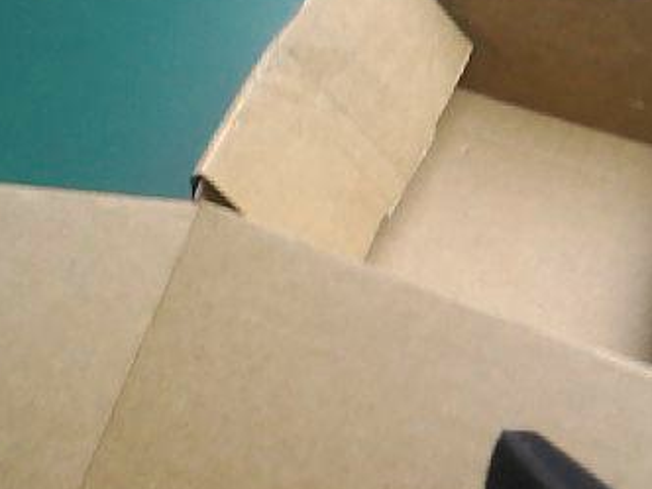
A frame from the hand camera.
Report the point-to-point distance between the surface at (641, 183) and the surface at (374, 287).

distance from the surface at (641, 183) to the surface at (374, 287) is roughly 9.3 inches

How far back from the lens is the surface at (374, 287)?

The distance between the lens and the surface at (374, 287) is 14.0 inches.

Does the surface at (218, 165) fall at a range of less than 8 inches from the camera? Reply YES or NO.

NO

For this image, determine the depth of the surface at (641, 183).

The camera sees the surface at (641, 183) at a depth of 21.0 inches.

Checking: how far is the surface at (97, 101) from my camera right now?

The camera depth at the surface at (97, 101) is 21.3 inches.

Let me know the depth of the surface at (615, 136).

The camera is separated from the surface at (615, 136) by 21.5 inches.

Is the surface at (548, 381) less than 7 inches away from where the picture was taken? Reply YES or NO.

NO

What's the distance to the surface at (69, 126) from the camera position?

Seen from the camera, the surface at (69, 126) lies at a depth of 20.9 inches.

